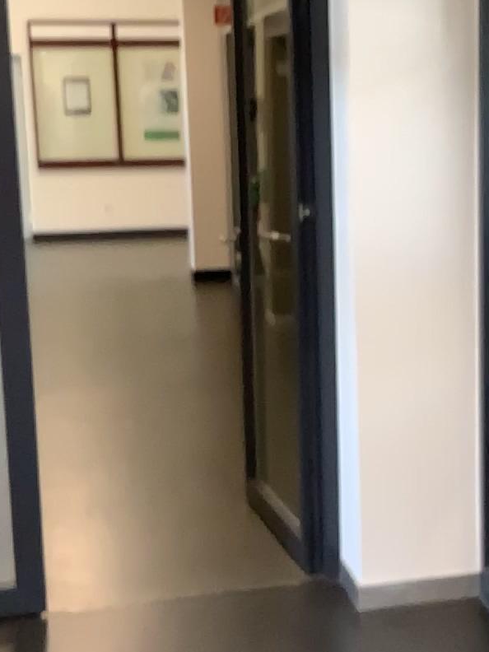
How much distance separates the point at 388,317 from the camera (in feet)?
13.0

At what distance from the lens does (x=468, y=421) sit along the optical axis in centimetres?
404

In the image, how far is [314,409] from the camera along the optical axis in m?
4.34

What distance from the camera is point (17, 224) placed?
13.2 feet

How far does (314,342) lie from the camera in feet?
14.1

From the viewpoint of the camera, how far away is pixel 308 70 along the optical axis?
4.13 meters

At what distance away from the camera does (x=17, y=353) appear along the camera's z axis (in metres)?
4.01

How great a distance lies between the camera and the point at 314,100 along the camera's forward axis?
4.11 meters

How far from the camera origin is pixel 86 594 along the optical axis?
4.29 metres
